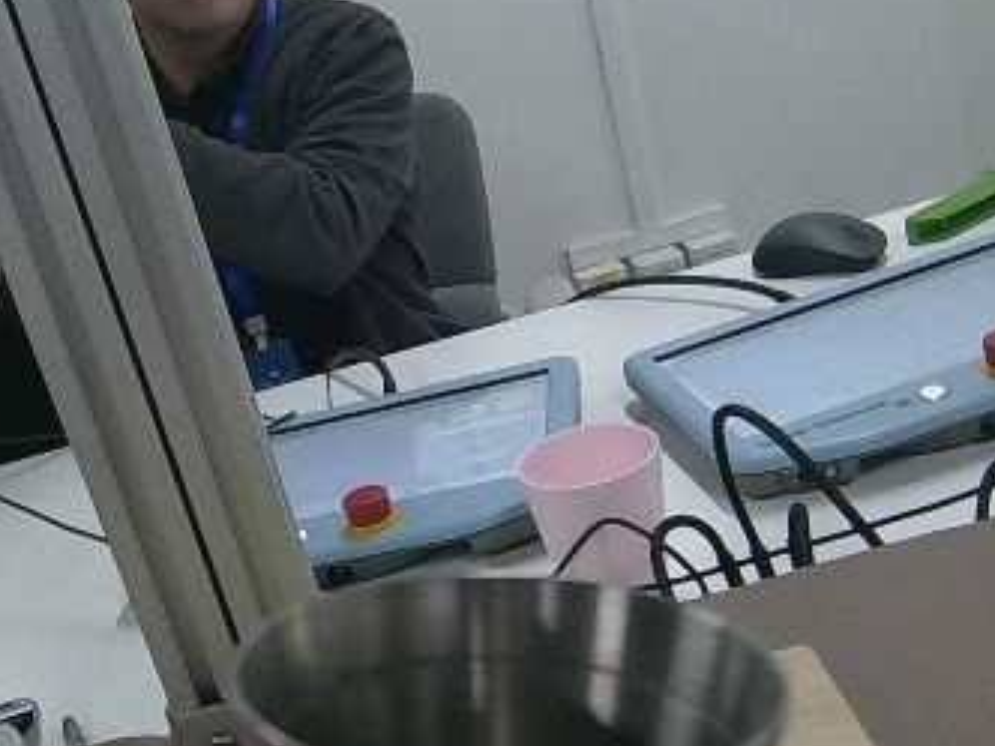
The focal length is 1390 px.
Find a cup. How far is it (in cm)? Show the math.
Position in the image: (591, 471)
Opposite edges: (528, 504), (663, 504)
Span in pixels = 663 − 528 = 135 px
Actual span ≈ 6.9 cm
Distance from the camera = focal length × actual span / span in pixels = 1390 × 6.9 / 135 = 71.0 cm
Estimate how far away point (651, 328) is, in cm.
109.3
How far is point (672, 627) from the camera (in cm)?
13.0
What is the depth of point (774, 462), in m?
0.784
